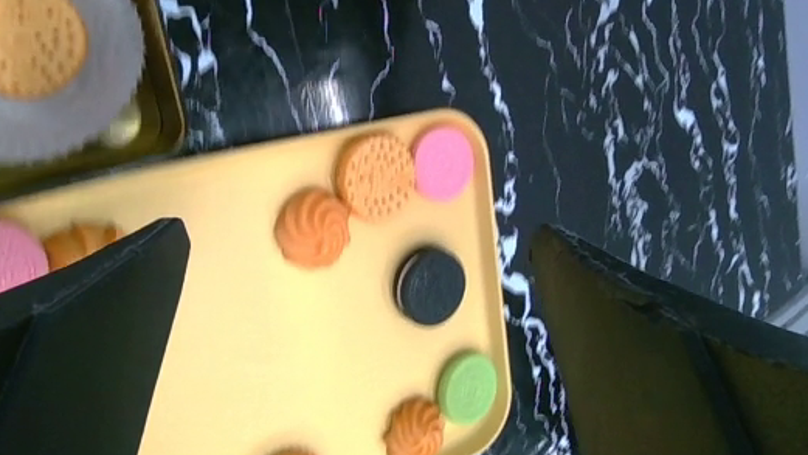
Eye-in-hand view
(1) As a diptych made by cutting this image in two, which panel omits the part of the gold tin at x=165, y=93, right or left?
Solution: Right.
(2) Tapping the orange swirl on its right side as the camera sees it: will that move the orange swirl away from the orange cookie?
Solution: No.
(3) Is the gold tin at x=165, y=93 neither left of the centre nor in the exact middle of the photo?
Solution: No.
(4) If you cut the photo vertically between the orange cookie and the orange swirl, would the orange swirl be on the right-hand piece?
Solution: Yes.
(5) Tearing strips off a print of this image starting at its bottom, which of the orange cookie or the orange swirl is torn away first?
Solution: The orange swirl.
